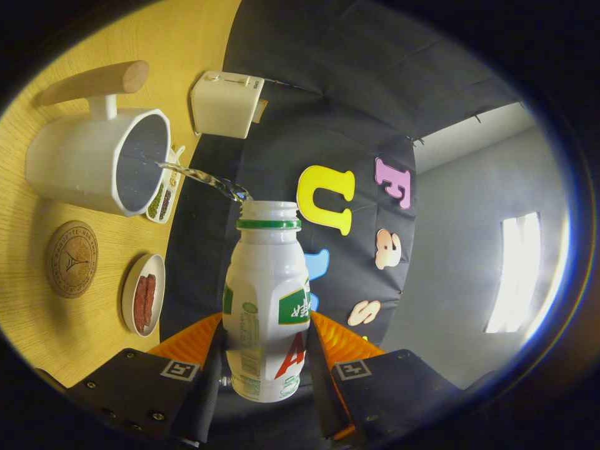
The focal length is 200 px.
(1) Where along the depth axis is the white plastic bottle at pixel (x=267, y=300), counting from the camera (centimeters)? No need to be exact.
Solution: 10 cm.
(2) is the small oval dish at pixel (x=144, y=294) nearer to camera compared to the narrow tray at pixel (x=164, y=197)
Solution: Yes.
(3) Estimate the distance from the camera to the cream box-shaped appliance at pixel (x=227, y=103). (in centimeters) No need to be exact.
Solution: 39 cm.
